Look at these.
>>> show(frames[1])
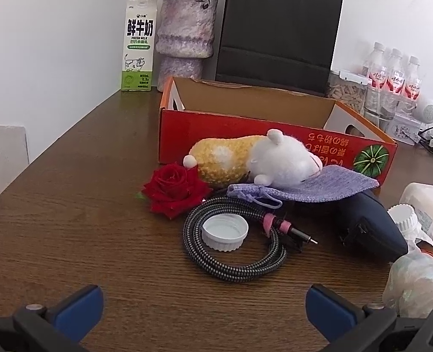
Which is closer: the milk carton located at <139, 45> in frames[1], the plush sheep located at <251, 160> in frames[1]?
the plush sheep
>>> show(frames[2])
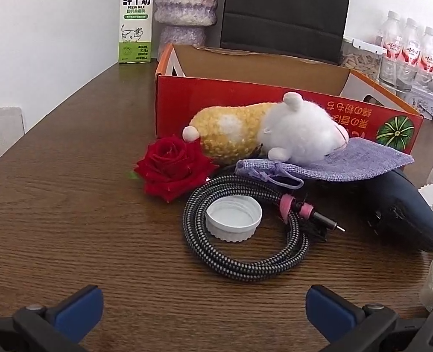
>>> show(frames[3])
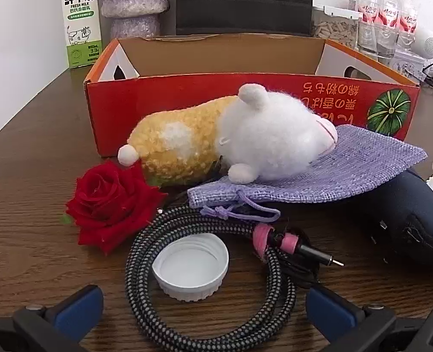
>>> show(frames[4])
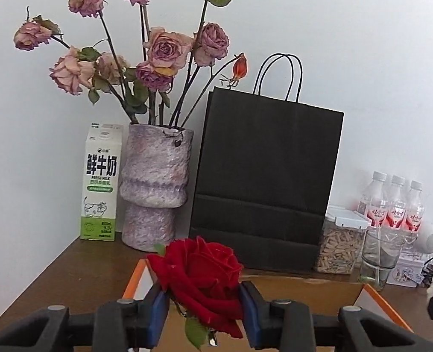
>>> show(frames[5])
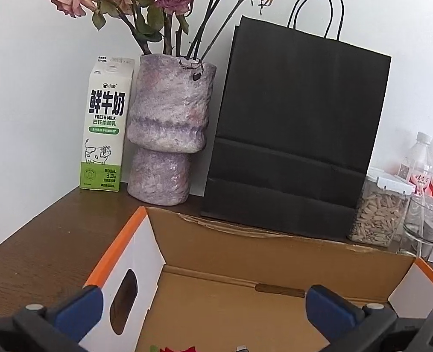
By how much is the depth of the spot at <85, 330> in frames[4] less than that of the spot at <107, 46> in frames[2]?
649 mm
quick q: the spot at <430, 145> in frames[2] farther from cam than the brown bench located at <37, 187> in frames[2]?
yep
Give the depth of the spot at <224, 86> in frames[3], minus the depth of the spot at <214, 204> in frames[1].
-45 mm
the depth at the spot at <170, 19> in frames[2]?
602 mm
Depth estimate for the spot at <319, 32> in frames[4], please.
654 mm
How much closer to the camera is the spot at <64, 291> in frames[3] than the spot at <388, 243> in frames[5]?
370 mm
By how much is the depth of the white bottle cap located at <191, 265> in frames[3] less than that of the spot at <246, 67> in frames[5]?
311 mm
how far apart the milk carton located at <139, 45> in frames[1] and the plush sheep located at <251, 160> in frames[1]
530 mm
